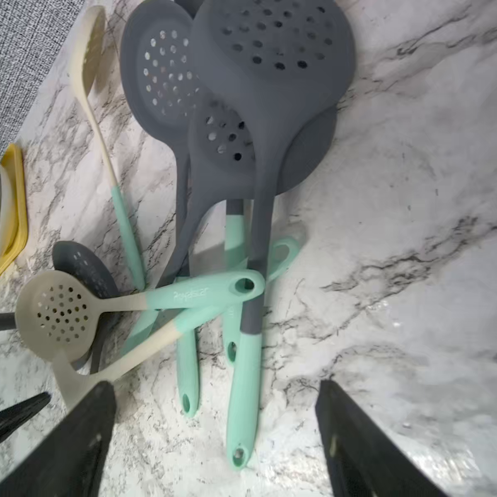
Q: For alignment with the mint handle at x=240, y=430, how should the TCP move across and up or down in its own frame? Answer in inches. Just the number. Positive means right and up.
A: (0.6, -4.5)
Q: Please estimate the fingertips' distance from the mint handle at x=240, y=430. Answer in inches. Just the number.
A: 5.1
